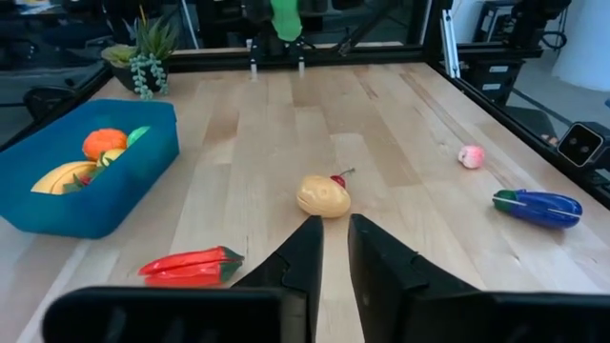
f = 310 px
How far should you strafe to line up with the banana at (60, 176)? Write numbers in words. Twenty-eight centimetres to the left.
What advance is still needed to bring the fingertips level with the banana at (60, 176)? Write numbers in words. Twenty-two centimetres.
